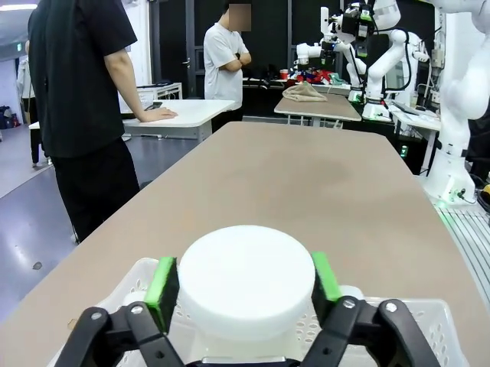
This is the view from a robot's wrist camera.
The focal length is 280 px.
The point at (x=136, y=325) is 16.3 cm above the tabletop.
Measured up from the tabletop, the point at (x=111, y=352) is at 14.8 cm.
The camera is 24.5 cm above the tabletop.
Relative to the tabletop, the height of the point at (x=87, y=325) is 16.2 cm.
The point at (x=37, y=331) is 0.0 cm above the tabletop.
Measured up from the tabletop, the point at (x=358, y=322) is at 16.1 cm.
